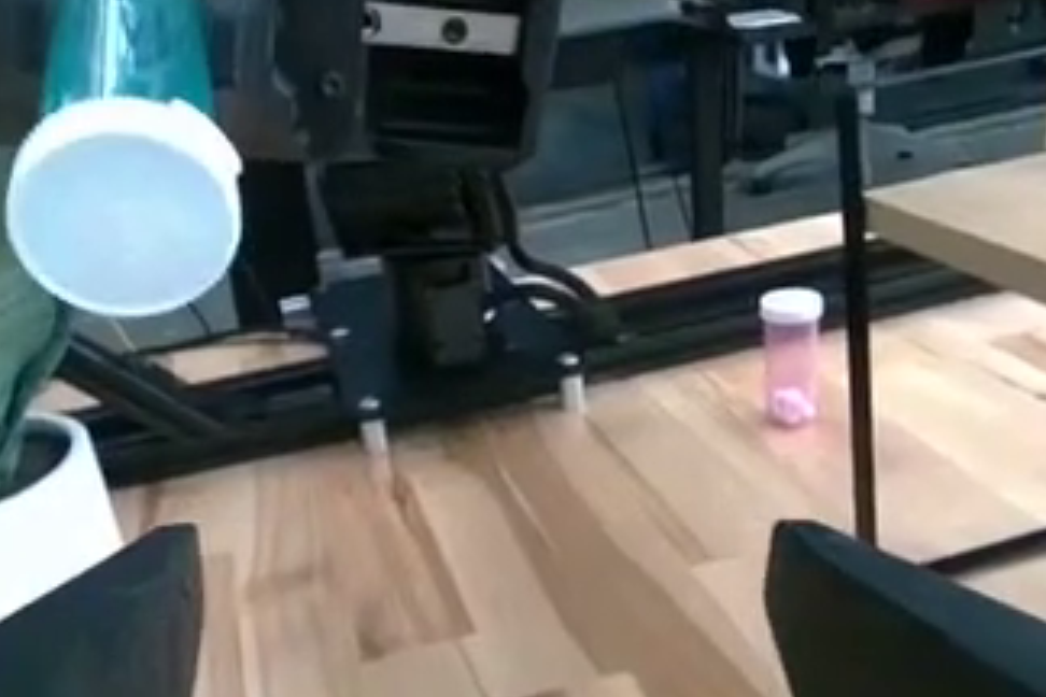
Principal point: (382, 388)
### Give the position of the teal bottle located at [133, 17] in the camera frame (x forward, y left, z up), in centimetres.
[13.7, 3.5, 4.8]

